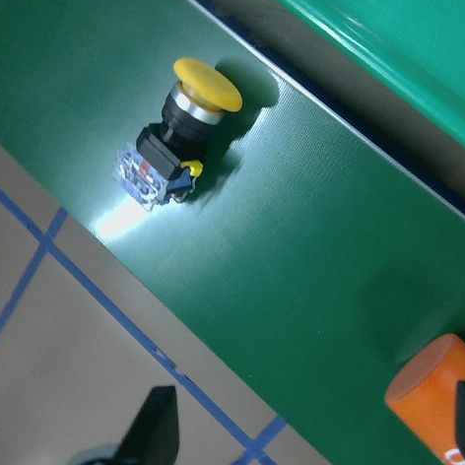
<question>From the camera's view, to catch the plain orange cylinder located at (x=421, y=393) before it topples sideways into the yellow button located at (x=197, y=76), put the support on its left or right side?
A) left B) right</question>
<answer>A) left</answer>
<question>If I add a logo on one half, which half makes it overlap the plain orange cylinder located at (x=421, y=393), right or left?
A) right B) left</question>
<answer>A) right</answer>
